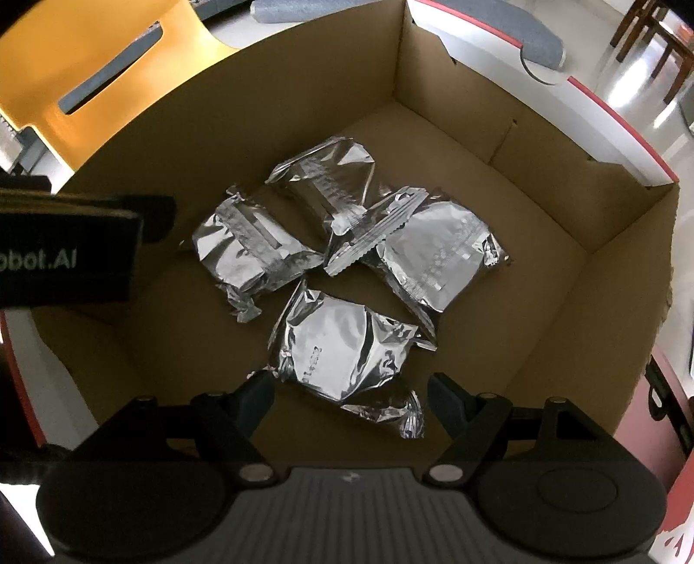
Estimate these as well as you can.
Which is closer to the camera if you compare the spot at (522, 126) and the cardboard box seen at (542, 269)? The spot at (522, 126)
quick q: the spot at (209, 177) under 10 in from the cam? Yes
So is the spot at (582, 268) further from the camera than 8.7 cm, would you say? Yes
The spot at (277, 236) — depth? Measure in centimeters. About 18.8 cm
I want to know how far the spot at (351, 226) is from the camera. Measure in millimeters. About 183 mm
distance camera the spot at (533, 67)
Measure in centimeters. About 69.4 cm
